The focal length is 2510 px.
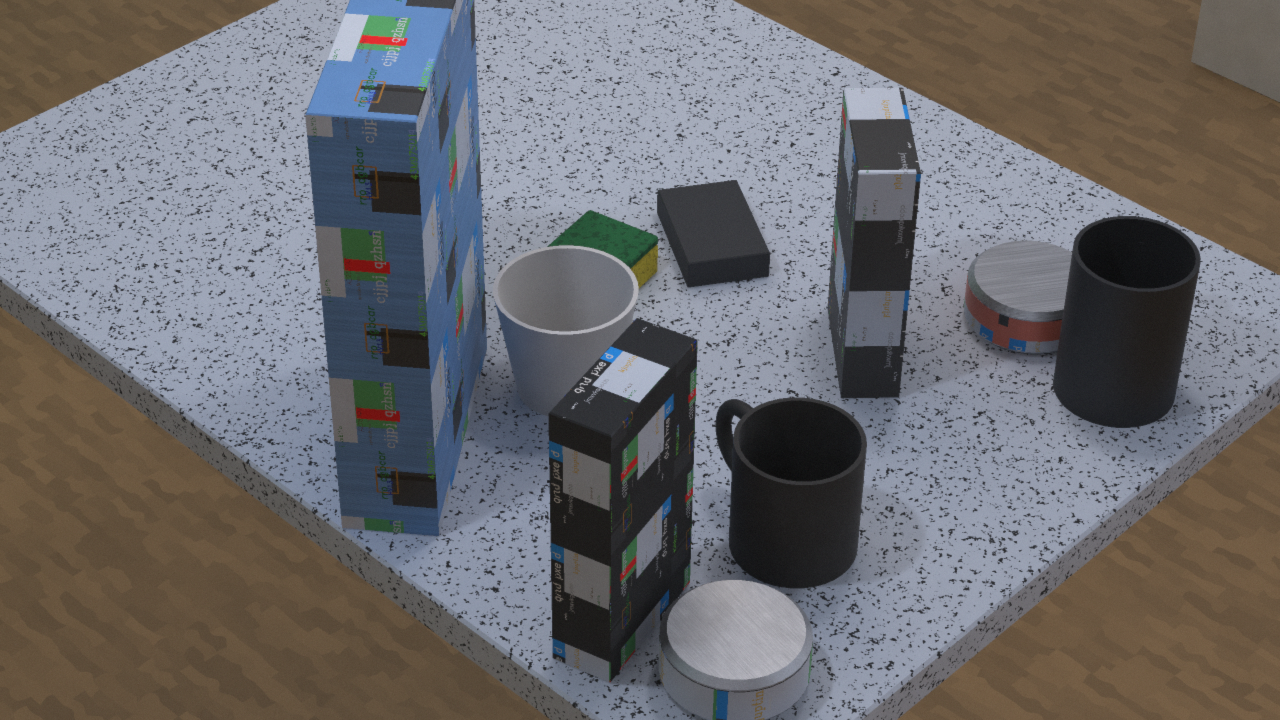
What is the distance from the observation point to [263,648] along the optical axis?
2.49 m

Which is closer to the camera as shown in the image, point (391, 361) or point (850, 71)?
point (391, 361)

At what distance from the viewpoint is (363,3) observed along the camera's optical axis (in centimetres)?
139.4

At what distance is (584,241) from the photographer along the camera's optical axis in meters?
1.67

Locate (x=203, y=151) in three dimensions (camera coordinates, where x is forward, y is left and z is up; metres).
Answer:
(1.799, 0.313, 0.149)

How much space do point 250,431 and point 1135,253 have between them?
56.5 cm

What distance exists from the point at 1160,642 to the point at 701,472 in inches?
43.50

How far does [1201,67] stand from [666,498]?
2131 millimetres

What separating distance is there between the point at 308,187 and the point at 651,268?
0.26m

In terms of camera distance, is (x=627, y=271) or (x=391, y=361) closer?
(x=391, y=361)

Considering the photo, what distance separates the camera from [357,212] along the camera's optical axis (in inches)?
52.98

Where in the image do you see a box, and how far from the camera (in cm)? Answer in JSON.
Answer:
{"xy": [873, 241], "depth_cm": 151.5}

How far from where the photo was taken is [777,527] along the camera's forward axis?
1.43 meters

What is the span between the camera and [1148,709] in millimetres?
2439

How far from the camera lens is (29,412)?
2.77 m

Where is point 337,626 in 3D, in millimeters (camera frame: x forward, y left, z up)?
(2515, 303, -267)

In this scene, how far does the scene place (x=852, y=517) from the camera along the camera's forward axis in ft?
4.75

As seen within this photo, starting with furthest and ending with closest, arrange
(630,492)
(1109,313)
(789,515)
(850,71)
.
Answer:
(850,71), (1109,313), (789,515), (630,492)
